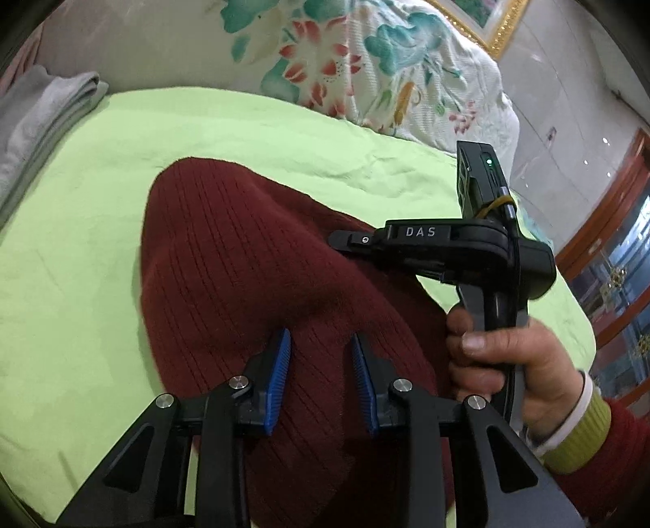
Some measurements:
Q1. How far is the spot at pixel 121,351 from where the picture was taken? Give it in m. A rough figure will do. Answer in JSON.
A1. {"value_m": 0.12}

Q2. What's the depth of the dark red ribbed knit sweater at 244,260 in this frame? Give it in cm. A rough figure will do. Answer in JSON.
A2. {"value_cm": 12}

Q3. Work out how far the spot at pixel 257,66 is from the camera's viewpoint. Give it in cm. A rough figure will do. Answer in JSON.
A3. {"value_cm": 33}

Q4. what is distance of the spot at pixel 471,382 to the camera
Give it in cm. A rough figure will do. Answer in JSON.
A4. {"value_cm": 11}

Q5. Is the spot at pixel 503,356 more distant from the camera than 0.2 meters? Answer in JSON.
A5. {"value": false}

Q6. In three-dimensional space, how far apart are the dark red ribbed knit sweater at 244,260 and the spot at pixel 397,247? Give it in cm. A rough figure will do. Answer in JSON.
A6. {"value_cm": 8}

